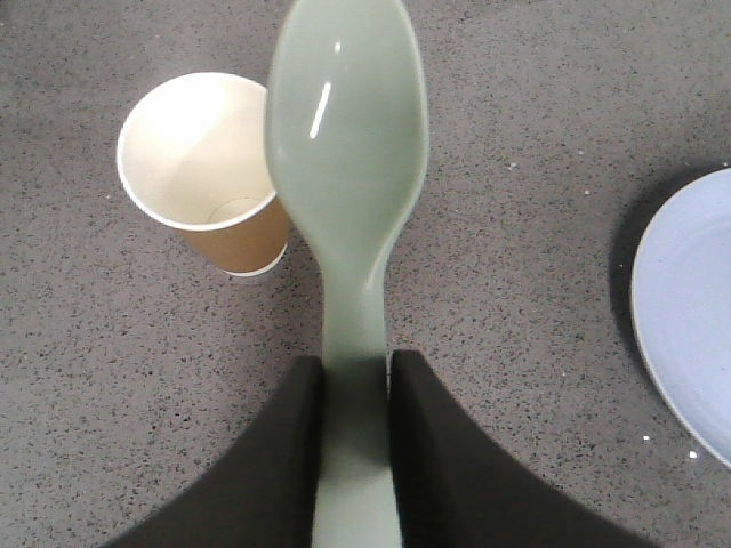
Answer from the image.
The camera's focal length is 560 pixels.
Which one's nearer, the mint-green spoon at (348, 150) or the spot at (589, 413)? the mint-green spoon at (348, 150)
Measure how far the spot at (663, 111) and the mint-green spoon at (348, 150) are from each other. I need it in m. 0.401 metres
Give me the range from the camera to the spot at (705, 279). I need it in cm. 38.1 centimetres
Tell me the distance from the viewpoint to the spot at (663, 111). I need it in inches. 17.6 inches
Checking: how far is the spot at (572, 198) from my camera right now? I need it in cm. 41.6 centimetres
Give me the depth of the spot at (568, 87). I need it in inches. 17.7 inches
